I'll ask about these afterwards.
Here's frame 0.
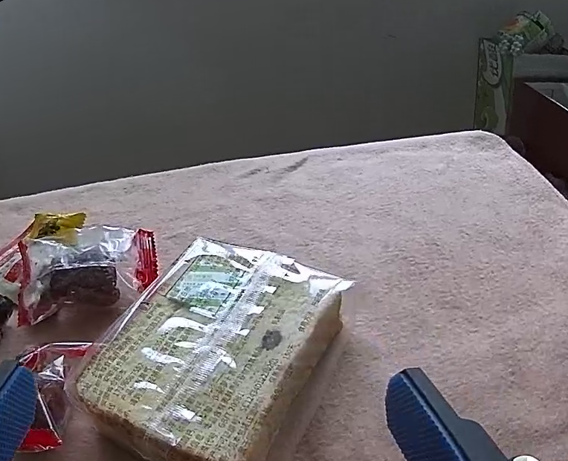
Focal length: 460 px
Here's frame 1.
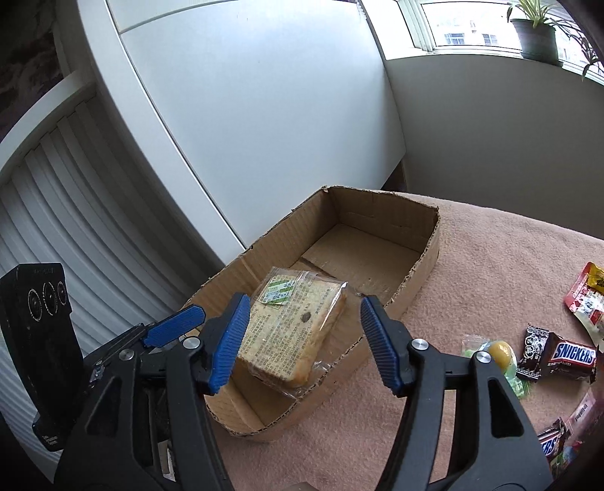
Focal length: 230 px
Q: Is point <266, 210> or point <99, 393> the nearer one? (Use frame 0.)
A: point <99, 393>
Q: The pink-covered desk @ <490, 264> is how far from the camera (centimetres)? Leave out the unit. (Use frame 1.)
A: 18.5
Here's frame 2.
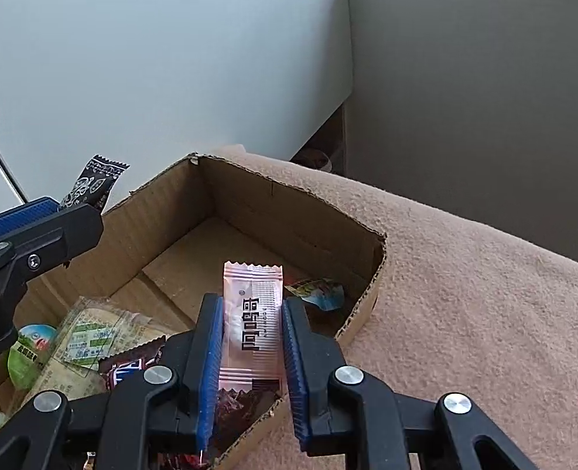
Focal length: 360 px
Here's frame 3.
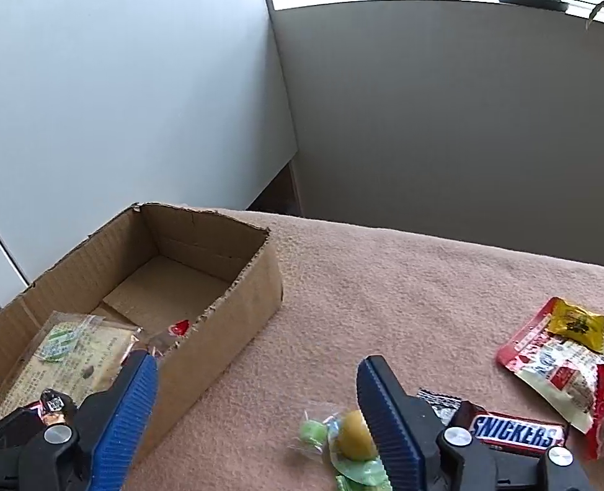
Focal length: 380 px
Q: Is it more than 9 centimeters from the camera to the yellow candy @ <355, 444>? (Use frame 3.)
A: yes
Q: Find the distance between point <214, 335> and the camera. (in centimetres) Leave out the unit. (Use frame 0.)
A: 17.9
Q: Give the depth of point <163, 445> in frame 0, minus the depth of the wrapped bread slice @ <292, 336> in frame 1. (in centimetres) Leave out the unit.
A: -3.9
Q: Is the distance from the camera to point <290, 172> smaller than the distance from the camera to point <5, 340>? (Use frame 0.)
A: no
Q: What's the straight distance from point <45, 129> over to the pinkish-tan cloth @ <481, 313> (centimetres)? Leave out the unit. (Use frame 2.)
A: 33.2
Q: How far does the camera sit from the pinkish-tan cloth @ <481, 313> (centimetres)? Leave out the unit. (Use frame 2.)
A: 21.2
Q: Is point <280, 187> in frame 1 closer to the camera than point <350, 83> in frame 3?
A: yes
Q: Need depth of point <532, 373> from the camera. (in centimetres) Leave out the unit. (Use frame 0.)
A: 18.7
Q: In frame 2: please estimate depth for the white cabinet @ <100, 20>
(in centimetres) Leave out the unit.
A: 21.6
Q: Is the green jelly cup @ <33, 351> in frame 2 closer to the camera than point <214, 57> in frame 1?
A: yes
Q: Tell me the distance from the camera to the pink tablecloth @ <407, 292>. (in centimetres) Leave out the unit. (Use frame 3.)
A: 28.4
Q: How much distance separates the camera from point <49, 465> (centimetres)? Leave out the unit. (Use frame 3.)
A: 5.4
